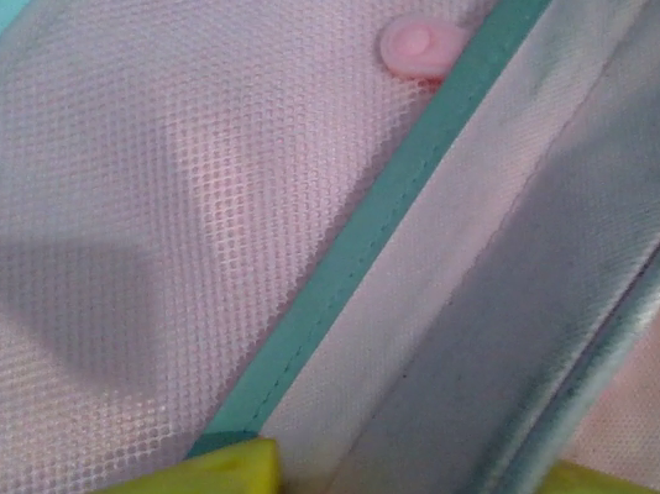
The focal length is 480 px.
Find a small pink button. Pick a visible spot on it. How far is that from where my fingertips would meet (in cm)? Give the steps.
Where the fingertips would meet: pixel (378, 467), depth: about 9.3 cm
Small pink button: pixel (424, 46), depth: about 10.0 cm
Ahead = object depth - fingertip depth = 10.0 - 9.3 = 0.7 cm
Right of the fingertips: about 1.0 cm
Down from the fingertips: about -8.5 cm
Distance = sqrt(ahead^2 + right^2 + down^2) = sqrt(0.7^2 + 1.0^2 + (-8.5)^2) = 8.6 cm
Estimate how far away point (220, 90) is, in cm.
9.7
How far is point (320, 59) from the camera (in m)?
0.10
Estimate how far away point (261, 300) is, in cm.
9.4
